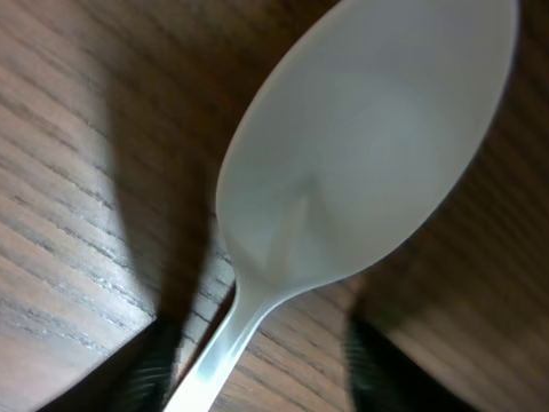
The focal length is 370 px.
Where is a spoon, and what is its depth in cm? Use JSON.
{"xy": [360, 133], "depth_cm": 6.4}
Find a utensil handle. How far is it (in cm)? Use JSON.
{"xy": [196, 394], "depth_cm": 10.4}
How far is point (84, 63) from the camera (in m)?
0.065
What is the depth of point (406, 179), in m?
0.067
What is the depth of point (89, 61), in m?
0.065
